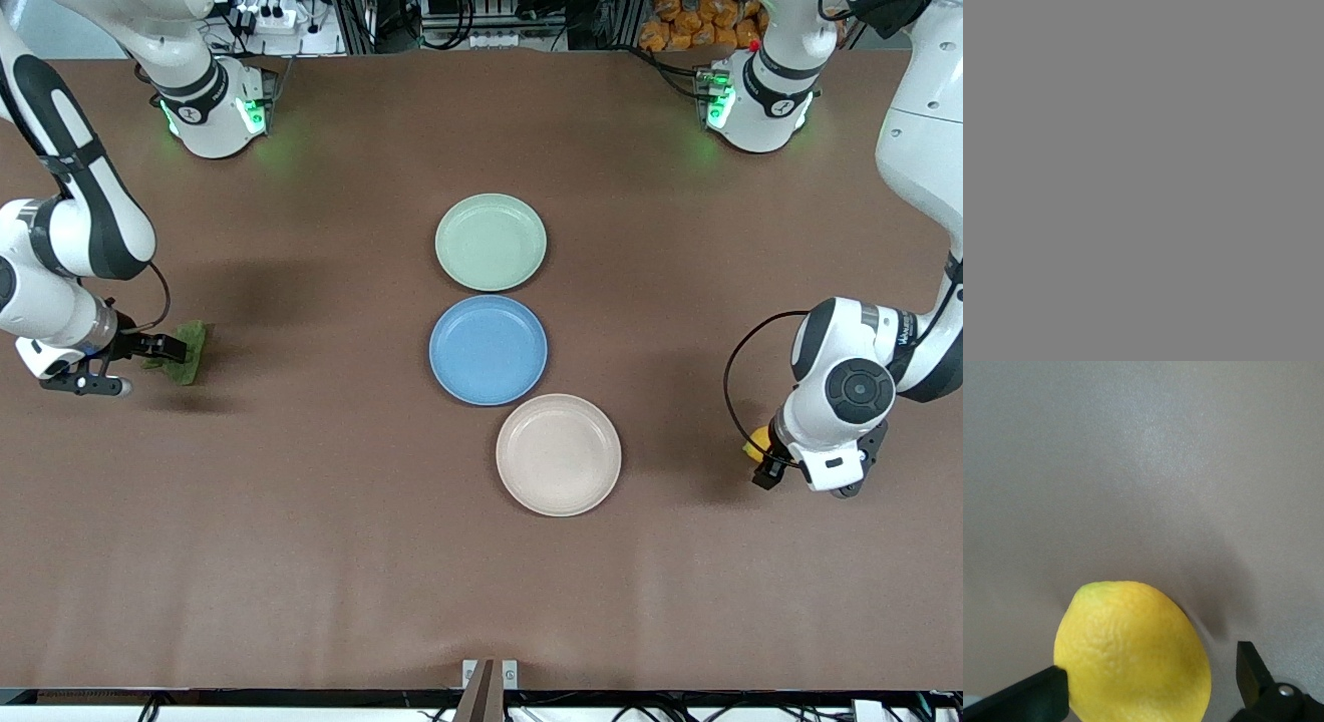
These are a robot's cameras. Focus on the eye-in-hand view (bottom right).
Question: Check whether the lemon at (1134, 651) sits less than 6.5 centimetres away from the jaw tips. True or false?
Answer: true

